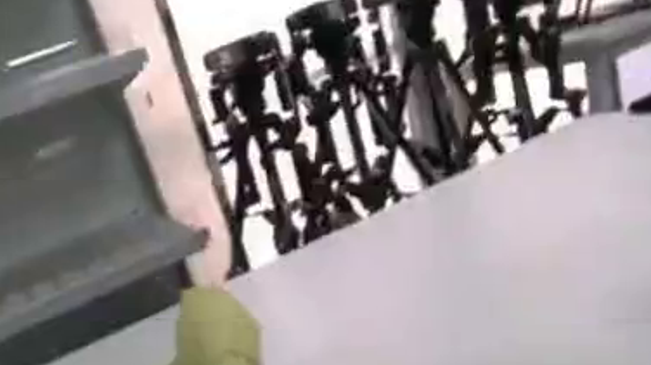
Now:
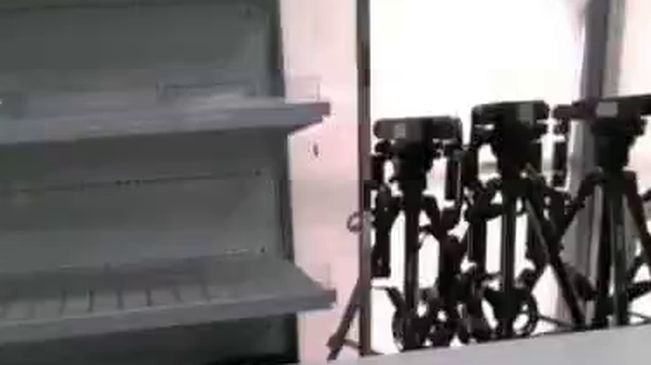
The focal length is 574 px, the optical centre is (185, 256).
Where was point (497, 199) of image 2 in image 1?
[334, 98]
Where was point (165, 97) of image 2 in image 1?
out of view
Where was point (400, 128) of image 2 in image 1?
[225, 56]
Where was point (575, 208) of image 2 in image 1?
[403, 87]
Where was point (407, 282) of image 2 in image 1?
[275, 200]
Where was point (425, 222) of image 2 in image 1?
[274, 138]
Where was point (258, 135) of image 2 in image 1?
[93, 98]
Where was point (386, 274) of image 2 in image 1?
[257, 198]
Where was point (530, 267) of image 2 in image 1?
[383, 152]
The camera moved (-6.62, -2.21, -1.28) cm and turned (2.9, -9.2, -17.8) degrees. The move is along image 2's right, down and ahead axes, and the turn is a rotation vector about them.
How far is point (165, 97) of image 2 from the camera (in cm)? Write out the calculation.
In image 1: out of view, so can't triangulate
Depth by eye ≈ 141.3 cm
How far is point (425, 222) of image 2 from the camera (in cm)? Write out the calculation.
In image 1: (274, 138)
Lens distortion: small
Without the rotation = (274, 138) rotated by (-2.9, 9.2, 17.8) degrees = (398, 212)
Disparity in x = 398 - 425 = -27 px
Pixels from centre = 398 - 185 = 213 px
Depth = (focal length · move right - pixels from centre · move ahead) / disparity = (574 · (-6.62) - 213 · (-1.28)) / (-27) = (-3799.88 - (-272.64)) / (-27) = -3527.24 / (-27) = 130.6 cm
